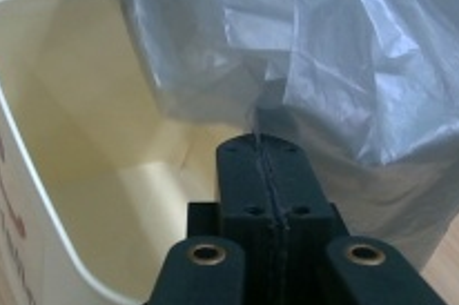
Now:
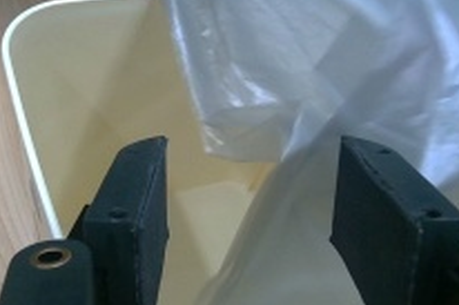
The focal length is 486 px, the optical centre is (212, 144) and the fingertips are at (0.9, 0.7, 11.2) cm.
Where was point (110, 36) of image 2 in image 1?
[62, 25]
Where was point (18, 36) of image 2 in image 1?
out of view
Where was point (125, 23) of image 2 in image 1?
[76, 15]
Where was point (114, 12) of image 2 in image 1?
[66, 5]
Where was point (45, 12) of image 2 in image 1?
[8, 2]
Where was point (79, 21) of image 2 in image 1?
[36, 11]
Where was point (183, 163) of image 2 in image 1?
[124, 143]
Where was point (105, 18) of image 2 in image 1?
[58, 11]
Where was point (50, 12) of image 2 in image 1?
[12, 2]
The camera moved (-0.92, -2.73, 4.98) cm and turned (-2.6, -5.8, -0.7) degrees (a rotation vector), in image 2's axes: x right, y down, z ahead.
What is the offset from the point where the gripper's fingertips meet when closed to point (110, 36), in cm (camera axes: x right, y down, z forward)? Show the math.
Same point in image 1: (62, 25)
Lens distortion: small
Without the rotation = (62, 25) rotated by (2.6, 5.8, 0.7) degrees = (115, 3)
Disparity in y = 3 − 36 = -33 px
Pixels from centre = 3 − 144 = -141 px
Depth = (focal length × move down − pixels from centre × move ahead) ÷ disparity = (486 × (-2.73) − (-141) × 4.98) ÷ (-33) = (-1326.78 − (-702.18)) ÷ (-33) = -624.6 ÷ (-33) = 18.9 cm
Right of the camera = (x − centre x) × depth ÷ focal length = (110 − 212) × 18.9 ÷ 486 = -4.0 cm
Down from the camera = (y − centre y) × depth ÷ focal length = (36 − 144) × 18.9 ÷ 486 = -4.2 cm
From the fingertips = (right, down, depth) − fingertips = (-4.0, -4.2, 18.9) − (0.9, 0.7, 11.2) = (-4.9, -4.9, 7.7) cm
If I closed now, would that point be between the fingertips? no
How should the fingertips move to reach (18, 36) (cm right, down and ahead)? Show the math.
Same point in image 1: out of view, so can't triangulate
Estimated depth ≈ 15.5 cm
Right of the camera = (x − centre x) × depth ÷ focal length = (18 − 212) × 15.5 ÷ 486 = -6.2 cm
Down from the camera = (y − centre y) × depth ÷ focal length = (36 − 144) × 15.5 ÷ 486 = -3.4 cm
From the fingertips = (right, down, depth) − fingertips = (-6.2, -3.4, 15.5) − (0.9, 0.7, 11.2) = (-7.1, -4.1, 4.3) cm
If I closed now, would that point be between the fingertips? no
